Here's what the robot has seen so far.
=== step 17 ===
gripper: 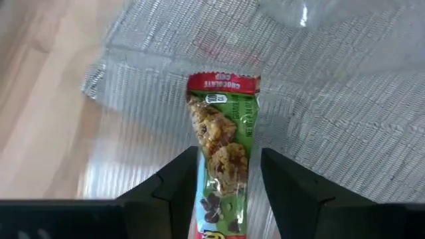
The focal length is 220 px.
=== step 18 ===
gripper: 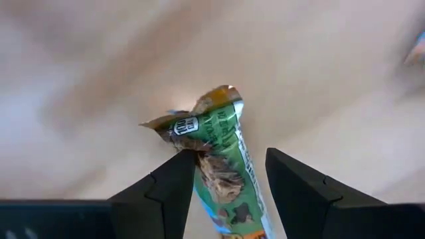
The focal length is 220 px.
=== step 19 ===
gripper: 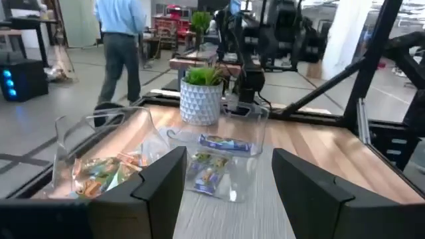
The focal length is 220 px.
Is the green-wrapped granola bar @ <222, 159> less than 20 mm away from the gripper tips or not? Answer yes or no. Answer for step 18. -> yes
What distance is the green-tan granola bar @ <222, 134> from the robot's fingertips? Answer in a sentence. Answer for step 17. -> That's about 24 mm.
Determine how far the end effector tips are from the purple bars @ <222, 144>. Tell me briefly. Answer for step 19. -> My estimate: 448 mm.
